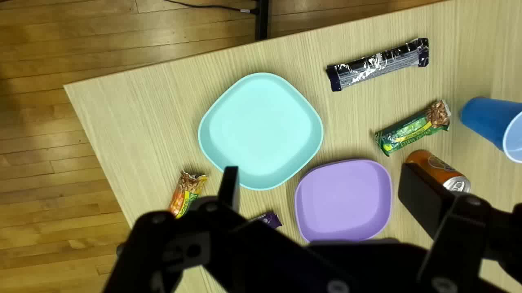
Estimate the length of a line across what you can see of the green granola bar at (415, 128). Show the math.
True span ≈ 13.3 cm
Opposite edges: (380, 147), (450, 111)
Span in the image = √((450 - 380)² + (147 - 111)²) = 79 px
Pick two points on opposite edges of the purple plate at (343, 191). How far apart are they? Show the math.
True span ≈ 18.6 cm
Opposite edges: (294, 201), (391, 199)
Span in the image = √((391 - 294)² + (201 - 199)²) = 97 px
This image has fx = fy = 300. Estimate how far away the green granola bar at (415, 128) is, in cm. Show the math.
Distance = focal length · true span / span in the image = 300 · 13.3 / 79 = 50.5 cm
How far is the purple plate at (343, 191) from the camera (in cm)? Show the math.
Distance = focal length · true span / span in the image = 300 · 18.6 / 97 = 57.5 cm
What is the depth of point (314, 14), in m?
1.133
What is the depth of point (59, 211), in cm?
137.2
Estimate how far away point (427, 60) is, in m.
0.478
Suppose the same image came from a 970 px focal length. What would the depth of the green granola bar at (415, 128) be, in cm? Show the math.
Distance = focal length · true span / span in the image = 970 · 13.3 / 79 = 163.3 cm
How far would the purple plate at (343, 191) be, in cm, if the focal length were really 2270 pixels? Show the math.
Distance = focal length · true span / span in the image = 2270 · 18.6 / 97 = 435.3 cm
